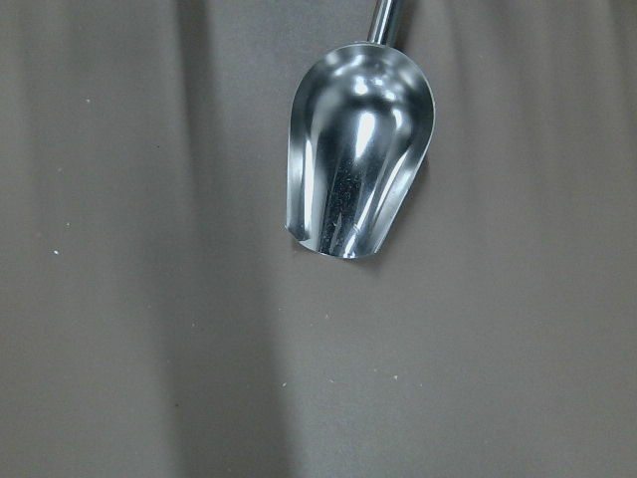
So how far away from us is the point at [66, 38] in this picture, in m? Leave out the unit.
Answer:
0.357
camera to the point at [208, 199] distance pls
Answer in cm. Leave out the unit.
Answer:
35.3
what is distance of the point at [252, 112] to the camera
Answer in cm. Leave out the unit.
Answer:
35.3
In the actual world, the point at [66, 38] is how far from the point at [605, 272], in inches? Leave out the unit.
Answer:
17.7
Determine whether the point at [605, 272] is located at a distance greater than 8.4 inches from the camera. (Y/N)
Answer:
Y
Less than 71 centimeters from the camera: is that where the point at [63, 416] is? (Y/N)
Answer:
Y
